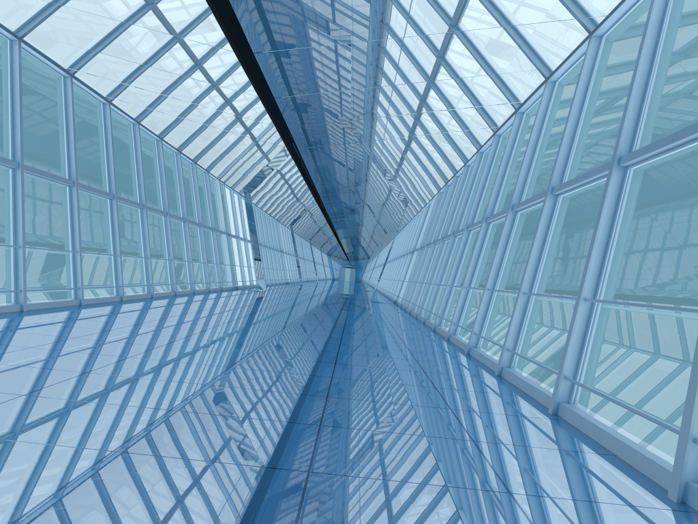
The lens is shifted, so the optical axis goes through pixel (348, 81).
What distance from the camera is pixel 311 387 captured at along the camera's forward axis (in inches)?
200

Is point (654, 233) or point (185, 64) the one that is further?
point (654, 233)

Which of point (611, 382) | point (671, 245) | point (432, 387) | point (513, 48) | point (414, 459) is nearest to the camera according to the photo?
point (414, 459)

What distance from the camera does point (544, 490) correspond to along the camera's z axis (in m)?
2.96

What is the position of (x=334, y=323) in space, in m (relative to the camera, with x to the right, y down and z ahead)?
(-0.30, 5.00, 11.98)

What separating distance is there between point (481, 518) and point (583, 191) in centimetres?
2821

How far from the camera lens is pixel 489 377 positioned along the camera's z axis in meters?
6.55

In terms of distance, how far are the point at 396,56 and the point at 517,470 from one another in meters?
5.51

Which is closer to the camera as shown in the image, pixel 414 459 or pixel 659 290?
pixel 414 459

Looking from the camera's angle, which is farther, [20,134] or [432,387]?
[20,134]

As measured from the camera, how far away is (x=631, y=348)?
88.9 feet

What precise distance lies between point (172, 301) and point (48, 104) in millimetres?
28800

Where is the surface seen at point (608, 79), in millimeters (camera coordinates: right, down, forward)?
(16089, -155, 35800)

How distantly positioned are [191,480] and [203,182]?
37.3m

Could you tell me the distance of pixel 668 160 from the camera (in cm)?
3464

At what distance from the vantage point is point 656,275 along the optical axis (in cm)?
2978

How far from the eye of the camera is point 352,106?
10249mm

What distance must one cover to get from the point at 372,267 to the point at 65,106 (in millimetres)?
53384

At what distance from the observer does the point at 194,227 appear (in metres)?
34.4

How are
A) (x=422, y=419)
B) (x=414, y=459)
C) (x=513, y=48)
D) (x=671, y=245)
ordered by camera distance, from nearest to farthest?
(x=414, y=459), (x=422, y=419), (x=513, y=48), (x=671, y=245)

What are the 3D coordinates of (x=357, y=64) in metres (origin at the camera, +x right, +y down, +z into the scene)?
(0.12, -0.25, 8.25)

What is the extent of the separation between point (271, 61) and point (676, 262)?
31.7m

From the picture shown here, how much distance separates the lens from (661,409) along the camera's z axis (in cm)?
2822
